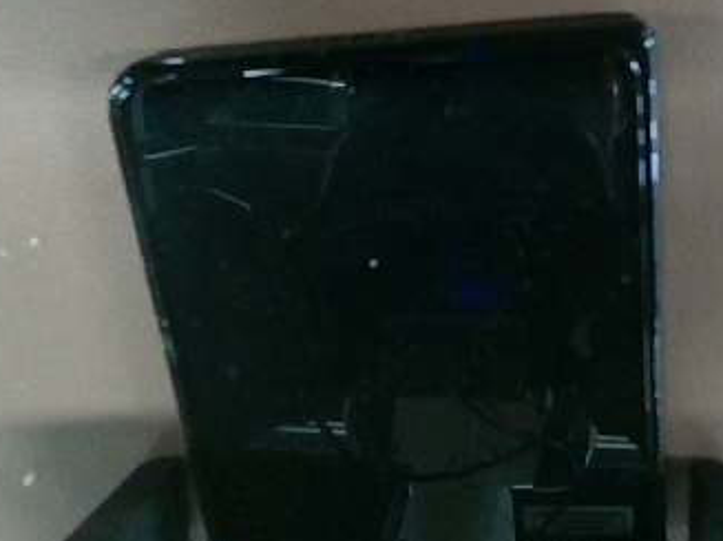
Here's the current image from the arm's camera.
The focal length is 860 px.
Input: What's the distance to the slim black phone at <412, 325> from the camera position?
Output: Roughly 0.119 m.
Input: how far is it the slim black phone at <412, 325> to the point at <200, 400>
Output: Roughly 0.033 m.
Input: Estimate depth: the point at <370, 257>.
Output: Roughly 0.116 m.
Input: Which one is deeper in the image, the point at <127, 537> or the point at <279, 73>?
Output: The point at <127, 537>.
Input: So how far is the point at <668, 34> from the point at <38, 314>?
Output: Roughly 0.102 m.
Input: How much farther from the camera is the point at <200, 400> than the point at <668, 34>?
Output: Roughly 0.022 m.
